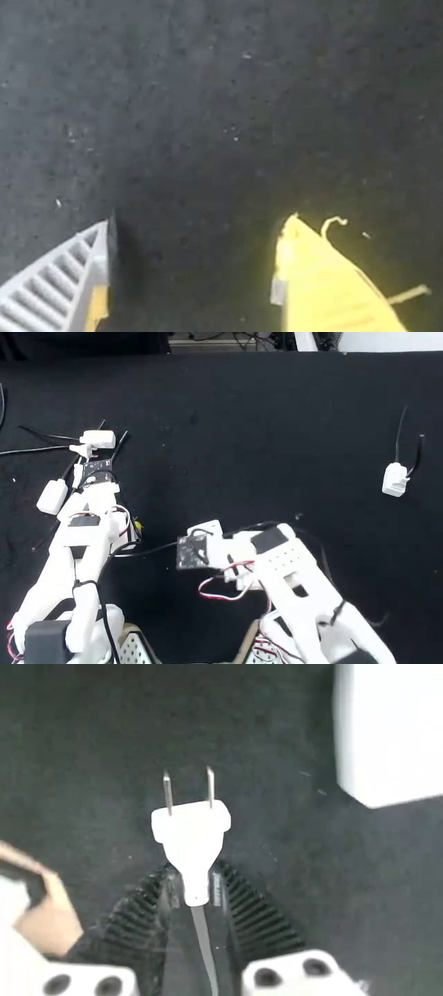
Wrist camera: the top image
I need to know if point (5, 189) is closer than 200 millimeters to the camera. yes
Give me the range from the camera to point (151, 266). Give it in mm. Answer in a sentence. The camera is 122 millimeters from point (151, 266).
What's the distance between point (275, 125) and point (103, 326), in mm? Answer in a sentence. I'd say 56 millimeters.
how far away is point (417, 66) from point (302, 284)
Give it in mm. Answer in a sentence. My estimate is 49 millimeters.
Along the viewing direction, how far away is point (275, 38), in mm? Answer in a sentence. Its depth is about 111 millimeters.
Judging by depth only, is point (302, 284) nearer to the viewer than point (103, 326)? yes
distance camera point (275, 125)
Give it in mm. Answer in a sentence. That's 115 millimeters.
